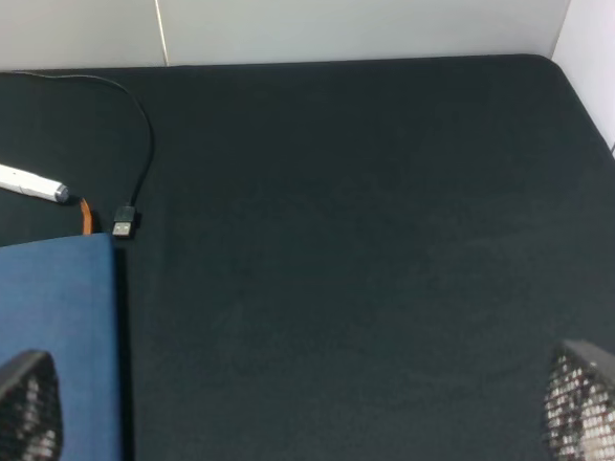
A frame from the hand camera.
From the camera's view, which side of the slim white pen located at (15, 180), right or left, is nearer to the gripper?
right
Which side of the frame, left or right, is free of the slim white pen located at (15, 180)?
right
